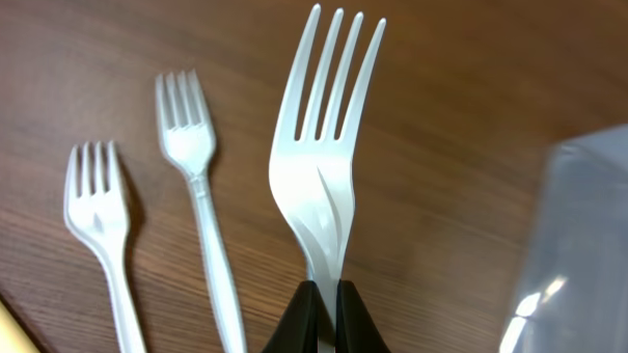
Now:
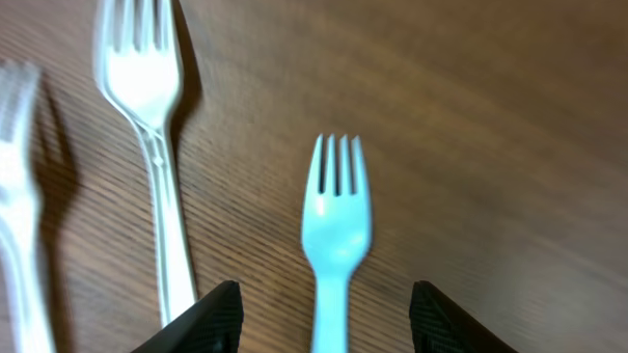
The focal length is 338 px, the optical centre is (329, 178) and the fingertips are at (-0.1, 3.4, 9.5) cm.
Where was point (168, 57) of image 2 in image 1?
[204, 129]
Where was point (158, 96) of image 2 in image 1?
[199, 153]
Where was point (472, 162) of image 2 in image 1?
[400, 176]
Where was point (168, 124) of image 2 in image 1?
[206, 170]
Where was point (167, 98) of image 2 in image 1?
[206, 153]
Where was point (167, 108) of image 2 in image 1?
[206, 160]
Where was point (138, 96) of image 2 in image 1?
[186, 154]
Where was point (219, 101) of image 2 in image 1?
[233, 154]
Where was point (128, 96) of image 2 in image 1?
[179, 155]
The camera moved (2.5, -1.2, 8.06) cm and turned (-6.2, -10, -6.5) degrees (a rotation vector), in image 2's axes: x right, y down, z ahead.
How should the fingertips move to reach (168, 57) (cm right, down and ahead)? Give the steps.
Same point in image 1: (204, 129)
Lens distortion: small
Corrected for the turn = (204, 129) rotated by (6.2, 10, 6.5) degrees = (274, 84)
Parallax in x = 274 - 168 = 106 px
Pixels from centre = 274 - 329 = -55 px
Depth = (focal length * move right - pixels from centre * move ahead) / parallax = (338 * 2.5 - (-55) * 8.06) / 106 = (845 - (-443.3)) / 106 = 1288.3 / 106 = 12.2 cm
Right of the camera = (x - centre x) * depth / focal length = (168 - 329) * 12.2 / 338 = -5.8 cm
Down from the camera = (y - centre y) * depth / focal length = (57 - 178) * 12.2 / 338 = -4.4 cm
Offset = (right, down, depth) - fingertips = (-5.8, -4.4, 12.2) - (-0.1, 3.4, 9.5) = (-5.7, -7.8, 2.7) cm
Between the fingers? no
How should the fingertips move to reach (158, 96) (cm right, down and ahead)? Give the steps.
Same point in image 1: (199, 153)
Lens distortion: small
Corrected for the turn = (199, 153) rotated by (6.2, 10, 6.5) degrees = (267, 107)
Parallax in x = 267 - 158 = 109 px
Pixels from centre = 267 - 329 = -62 px
Depth = (focal length * move right - pixels from centre * move ahead) / parallax = (338 * 2.5 - (-62) * 8.06) / 109 = (845 - (-499.72)) / 109 = 1344.72 / 109 = 12.3 cm
Right of the camera = (x - centre x) * depth / focal length = (158 - 329) * 12.3 / 338 = -6.2 cm
Down from the camera = (y - centre y) * depth / focal length = (96 - 178) * 12.3 / 338 = -3.0 cm
Offset = (right, down, depth) - fingertips = (-6.2, -3.0, 12.3) - (-0.1, 3.4, 9.5) = (-6.1, -6.4, 2.8) cm
Between the fingers? no
